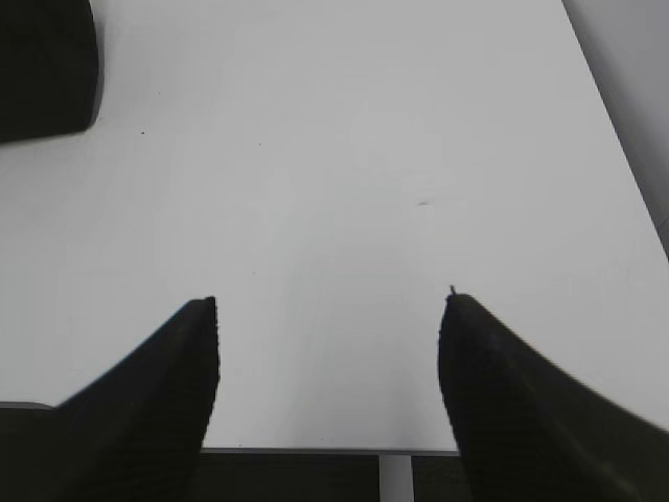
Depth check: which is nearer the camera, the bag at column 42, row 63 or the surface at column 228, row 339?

The surface at column 228, row 339.

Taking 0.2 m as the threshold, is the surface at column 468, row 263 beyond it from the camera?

Yes.

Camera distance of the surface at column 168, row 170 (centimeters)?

Around 38.0 cm.

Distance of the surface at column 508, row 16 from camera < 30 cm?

No.

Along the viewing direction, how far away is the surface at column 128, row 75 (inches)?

Around 17.1 in.

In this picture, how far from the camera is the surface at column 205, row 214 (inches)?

Around 14.1 in.

